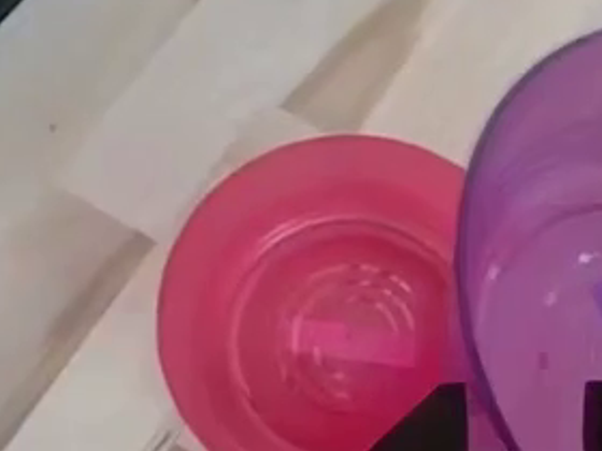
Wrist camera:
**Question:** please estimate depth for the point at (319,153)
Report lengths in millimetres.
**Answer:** 234 mm

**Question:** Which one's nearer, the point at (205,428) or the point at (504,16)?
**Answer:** the point at (205,428)

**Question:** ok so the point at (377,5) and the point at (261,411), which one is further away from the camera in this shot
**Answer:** the point at (377,5)

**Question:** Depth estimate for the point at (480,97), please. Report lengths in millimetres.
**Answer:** 292 mm

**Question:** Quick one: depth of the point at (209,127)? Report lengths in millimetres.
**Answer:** 286 mm

